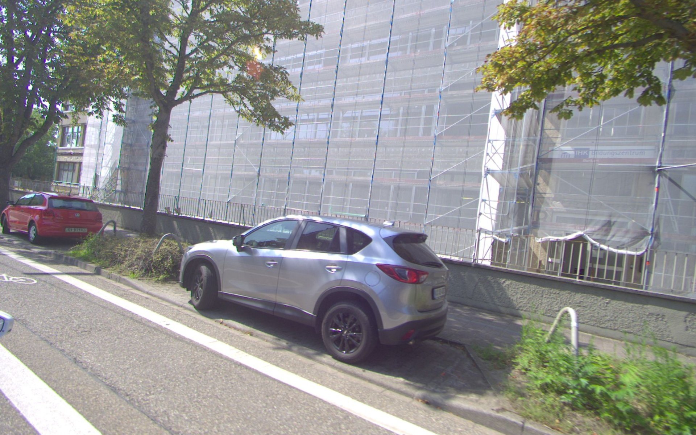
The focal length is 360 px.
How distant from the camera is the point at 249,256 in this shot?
5.11 metres

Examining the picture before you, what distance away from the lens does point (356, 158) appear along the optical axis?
68.1 ft

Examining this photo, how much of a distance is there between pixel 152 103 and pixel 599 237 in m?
13.6

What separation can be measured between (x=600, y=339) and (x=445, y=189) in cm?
1020

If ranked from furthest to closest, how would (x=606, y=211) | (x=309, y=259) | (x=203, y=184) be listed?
(x=203, y=184) → (x=606, y=211) → (x=309, y=259)

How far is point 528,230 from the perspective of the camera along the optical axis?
457 inches

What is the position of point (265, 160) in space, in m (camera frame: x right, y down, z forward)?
(-5.78, -4.44, 24.61)

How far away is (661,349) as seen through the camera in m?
6.29

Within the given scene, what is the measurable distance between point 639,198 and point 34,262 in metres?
15.1

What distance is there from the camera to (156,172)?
28.1 ft

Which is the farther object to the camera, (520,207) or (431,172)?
(431,172)

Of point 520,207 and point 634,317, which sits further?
point 520,207

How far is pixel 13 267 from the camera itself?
6.64 metres

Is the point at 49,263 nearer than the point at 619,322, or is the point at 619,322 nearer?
the point at 619,322

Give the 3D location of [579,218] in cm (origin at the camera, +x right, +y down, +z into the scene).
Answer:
(773, -27, 1202)

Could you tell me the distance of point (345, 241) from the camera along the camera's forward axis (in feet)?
14.7

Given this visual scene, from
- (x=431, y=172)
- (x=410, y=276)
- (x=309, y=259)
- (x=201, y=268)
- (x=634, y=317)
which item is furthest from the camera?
(x=431, y=172)

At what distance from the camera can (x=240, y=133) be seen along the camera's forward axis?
933 inches

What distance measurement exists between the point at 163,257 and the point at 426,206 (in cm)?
1195

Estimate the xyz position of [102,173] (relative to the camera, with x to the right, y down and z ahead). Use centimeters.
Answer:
(-2192, -458, 3178)

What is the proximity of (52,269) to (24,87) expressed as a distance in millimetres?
9616

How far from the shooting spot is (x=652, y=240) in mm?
9988

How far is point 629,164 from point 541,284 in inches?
229
